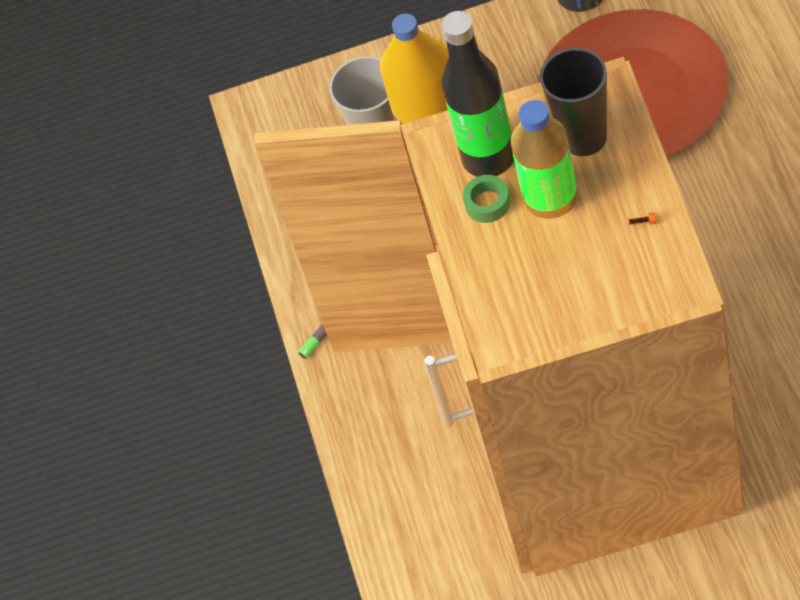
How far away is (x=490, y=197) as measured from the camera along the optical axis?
8.332 ft

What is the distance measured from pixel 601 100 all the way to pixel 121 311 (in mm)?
1881

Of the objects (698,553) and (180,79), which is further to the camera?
(180,79)

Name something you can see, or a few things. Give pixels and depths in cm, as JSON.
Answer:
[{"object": "cup", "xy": [578, 97], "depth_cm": 253.9}]

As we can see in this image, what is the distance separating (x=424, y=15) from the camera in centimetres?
443.6

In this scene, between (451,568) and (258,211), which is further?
(258,211)

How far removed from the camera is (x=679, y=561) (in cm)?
278.7

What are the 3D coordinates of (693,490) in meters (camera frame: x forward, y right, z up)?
(2.726, 0.337, -0.219)

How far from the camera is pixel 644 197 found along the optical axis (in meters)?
2.506

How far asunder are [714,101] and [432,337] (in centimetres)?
49.7

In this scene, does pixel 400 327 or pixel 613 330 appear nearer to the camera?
pixel 613 330

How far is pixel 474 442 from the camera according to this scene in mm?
2917

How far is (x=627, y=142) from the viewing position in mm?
2547

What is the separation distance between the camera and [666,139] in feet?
10.145

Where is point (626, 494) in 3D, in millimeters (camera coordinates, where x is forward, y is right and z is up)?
(2694, 257, -221)

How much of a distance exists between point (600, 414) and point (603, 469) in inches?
4.79

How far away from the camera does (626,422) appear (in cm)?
255.9

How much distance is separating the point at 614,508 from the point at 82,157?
6.375ft
